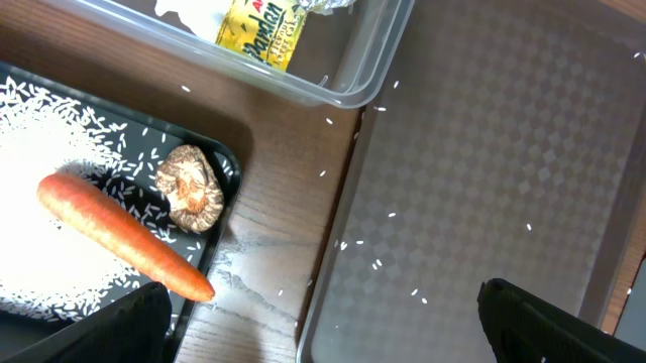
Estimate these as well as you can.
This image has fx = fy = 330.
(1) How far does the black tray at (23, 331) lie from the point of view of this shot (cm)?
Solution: 23.7 centimetres from the camera.
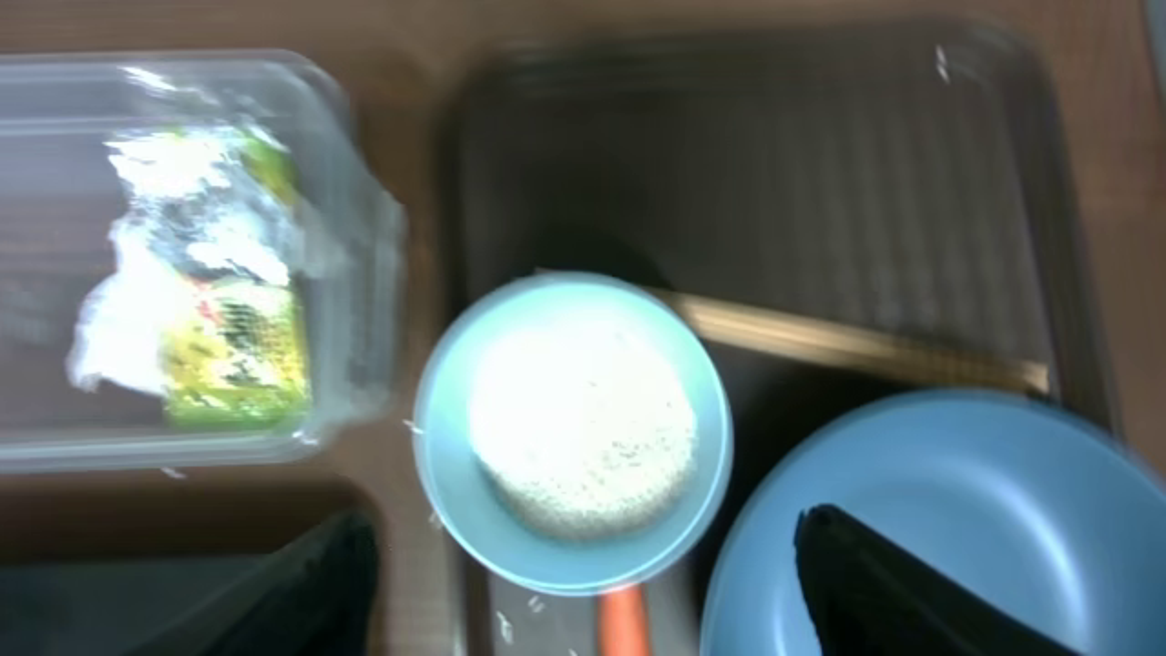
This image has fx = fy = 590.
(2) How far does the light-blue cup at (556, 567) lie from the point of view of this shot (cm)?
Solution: 23.4 centimetres from the camera.
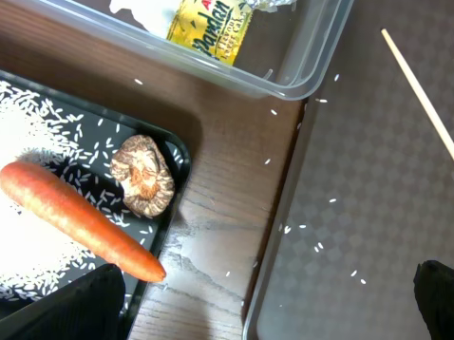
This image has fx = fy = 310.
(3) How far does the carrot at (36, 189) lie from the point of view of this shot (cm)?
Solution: 20.7 centimetres from the camera.
